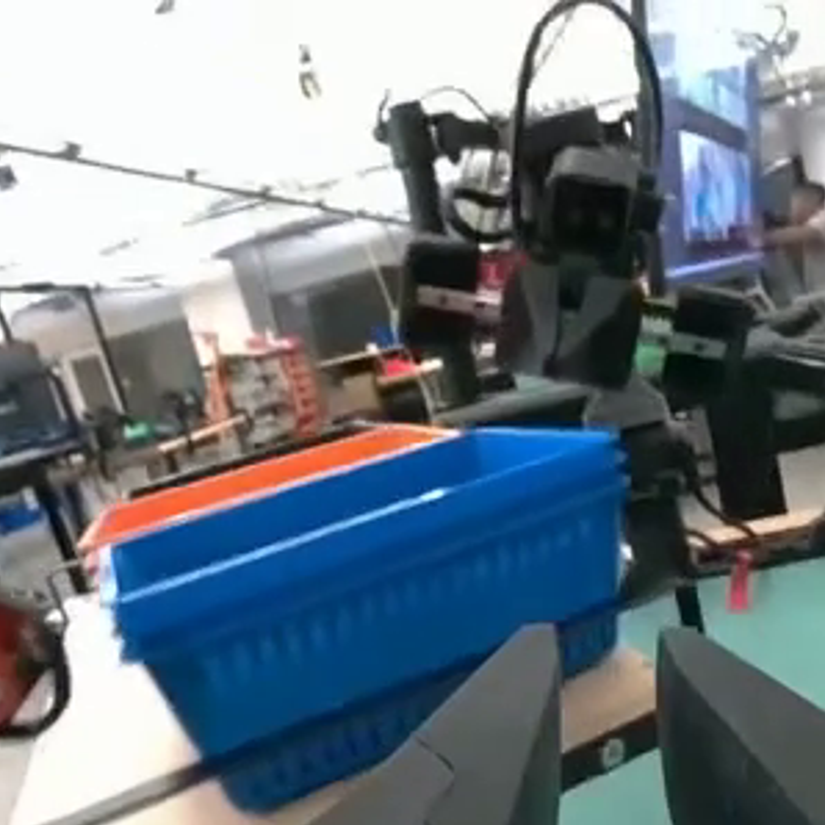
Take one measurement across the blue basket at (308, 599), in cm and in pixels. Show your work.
Real size ≈ 12.9 cm
Opposite edges: (146, 663), (619, 506)
Size in the image = √((619 − 146)² + (663 − 506)²) = 498 px
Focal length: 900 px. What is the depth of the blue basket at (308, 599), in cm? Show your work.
Depth = focal length × real size ÷ size in the image = 900 × 12.9 ÷ 498 = 23.3 cm
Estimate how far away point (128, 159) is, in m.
4.567
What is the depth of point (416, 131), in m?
1.122
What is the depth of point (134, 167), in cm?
458.5
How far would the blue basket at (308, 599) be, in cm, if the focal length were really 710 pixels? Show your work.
Depth = focal length × real size ÷ size in the image = 710 × 12.9 ÷ 498 = 18.4 cm
